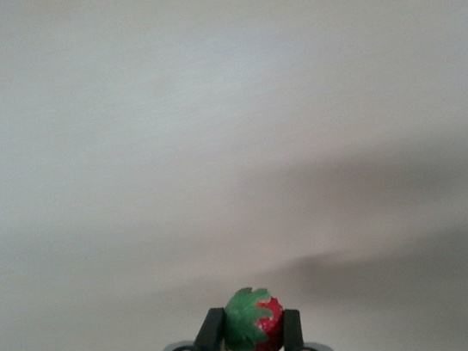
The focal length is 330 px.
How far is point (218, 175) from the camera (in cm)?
21.2
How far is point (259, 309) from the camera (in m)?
0.145
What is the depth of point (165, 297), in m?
0.235
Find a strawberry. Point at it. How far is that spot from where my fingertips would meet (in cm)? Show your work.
Where the fingertips would meet: pixel (255, 329), depth ~ 16.4 cm
Strawberry: pixel (253, 331), depth ~ 14.0 cm
Ahead = object depth - fingertip depth = 14.0 - 16.4 = -2.4 cm
Right of the fingertips ~ 0.1 cm
Down from the fingertips ~ -0.8 cm
Straight-line distance = sqrt(ahead**2 + right**2 + down**2) = sqrt((-2.4)**2 + 0.1**2 + (-0.8)**2) = 2.5 cm
